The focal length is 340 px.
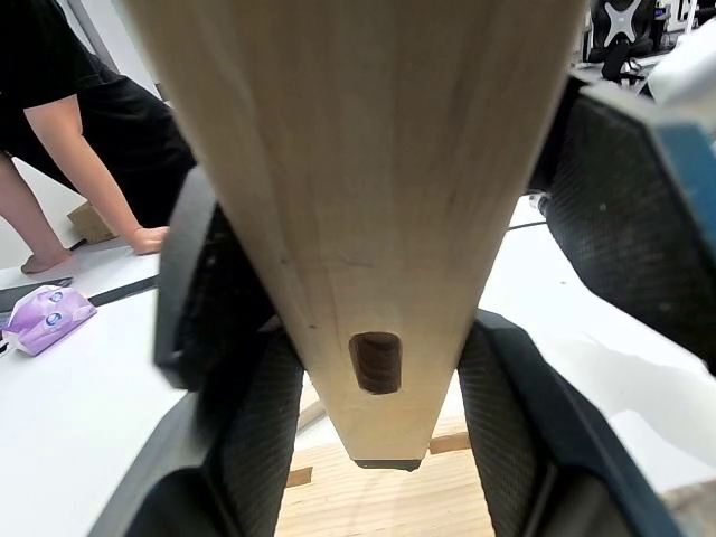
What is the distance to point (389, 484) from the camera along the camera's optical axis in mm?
262

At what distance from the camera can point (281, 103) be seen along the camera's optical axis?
0.131ft

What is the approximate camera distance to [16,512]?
0.339m

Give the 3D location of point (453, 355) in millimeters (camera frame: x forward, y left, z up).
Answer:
(79, -19, -15)

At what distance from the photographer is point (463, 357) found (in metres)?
0.084

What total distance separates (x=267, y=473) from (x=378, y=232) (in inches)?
2.10

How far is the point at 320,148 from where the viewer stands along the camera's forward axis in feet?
0.144

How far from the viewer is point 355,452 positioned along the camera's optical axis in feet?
0.420

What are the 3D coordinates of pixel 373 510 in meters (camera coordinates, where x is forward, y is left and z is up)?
(0.250, -0.002, -0.161)

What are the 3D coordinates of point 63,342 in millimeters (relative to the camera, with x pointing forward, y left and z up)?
(587, 532, -88)

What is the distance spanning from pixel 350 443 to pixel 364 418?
0.077ft

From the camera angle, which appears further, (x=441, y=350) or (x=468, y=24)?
(x=441, y=350)

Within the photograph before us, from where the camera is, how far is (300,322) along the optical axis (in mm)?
69

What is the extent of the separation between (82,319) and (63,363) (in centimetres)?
10.9

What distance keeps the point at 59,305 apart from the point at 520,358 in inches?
30.59

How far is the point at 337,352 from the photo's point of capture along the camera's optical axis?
0.077 m

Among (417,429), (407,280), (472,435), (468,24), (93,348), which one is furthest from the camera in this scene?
(93,348)

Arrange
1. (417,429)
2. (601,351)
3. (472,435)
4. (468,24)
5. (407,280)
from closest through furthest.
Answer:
1. (468,24)
2. (407,280)
3. (472,435)
4. (417,429)
5. (601,351)

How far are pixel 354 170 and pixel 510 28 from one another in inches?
0.89

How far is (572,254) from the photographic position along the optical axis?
0.233 feet

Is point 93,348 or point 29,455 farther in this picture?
point 93,348

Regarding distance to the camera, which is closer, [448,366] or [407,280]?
[407,280]

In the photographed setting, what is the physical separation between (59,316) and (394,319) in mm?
755
